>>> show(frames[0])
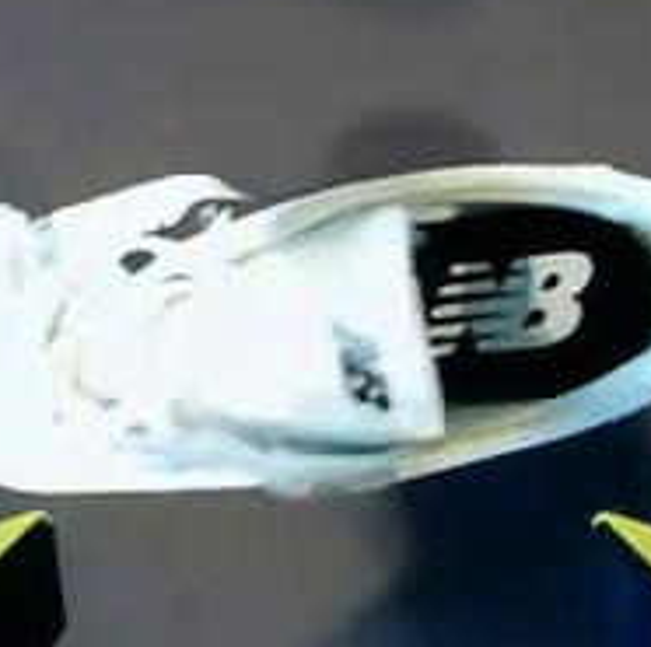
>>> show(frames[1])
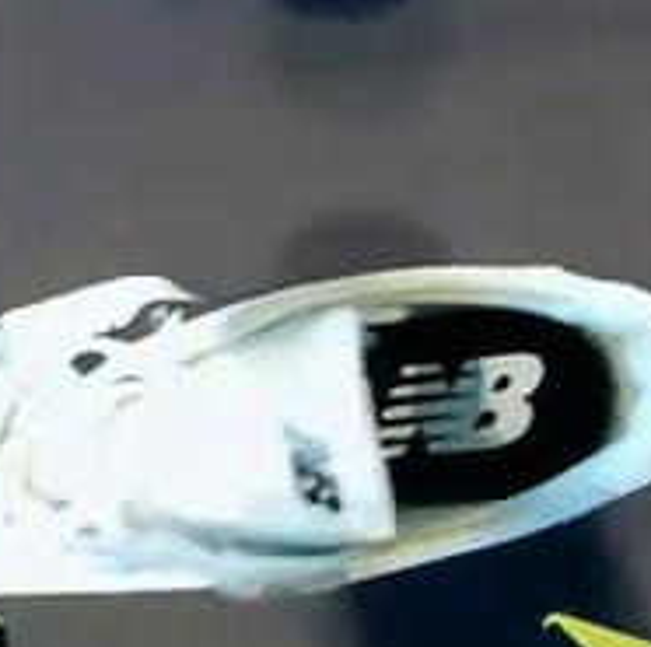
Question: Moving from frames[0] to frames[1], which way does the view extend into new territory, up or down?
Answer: up

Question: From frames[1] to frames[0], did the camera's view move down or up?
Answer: down

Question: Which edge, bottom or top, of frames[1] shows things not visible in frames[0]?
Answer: top

